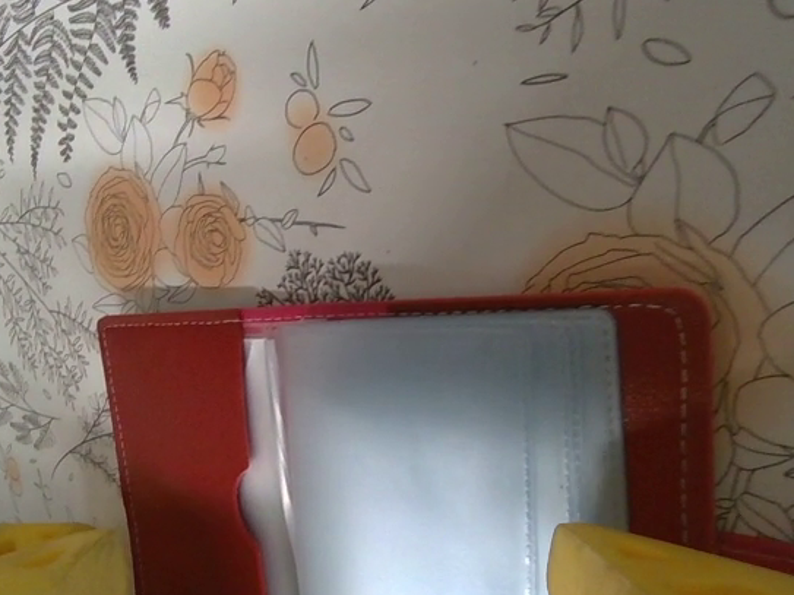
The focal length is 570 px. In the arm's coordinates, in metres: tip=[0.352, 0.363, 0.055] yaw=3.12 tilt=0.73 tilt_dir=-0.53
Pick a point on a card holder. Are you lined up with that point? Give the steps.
Card holder: pixel (179, 468)
Where the gripper would land, going straight down: (408, 507)
Gap right in the picture: about -0.077 m
Gap up in the picture: about -0.009 m (as if seen from straight overhead; perspective puts the point's pixel above the landing spot)
Picture right, in the arm's axes = (cos(yaw), sin(yaw)) = (cos(3.12), sin(3.12)) = (-1.000, 0.022)
Picture up, in the arm's axes = (-sin(yaw), cos(yaw)) = (-0.022, -1.000)
Move = gap right * picture right + gap up * picture up = -0.077 * (-1.000, 0.022) + (-0.009) * (-0.022, -1.000) = (0.077, 0.007) m
Target = tip + move = (0.352, 0.363) + (0.077, 0.007) = (0.429, 0.370) m
Length of the move = sqrt(0.077^2 + 0.007^2) = 0.077 m
Lined up (within 0.02 m)? 0.077 >= 0.02, so no
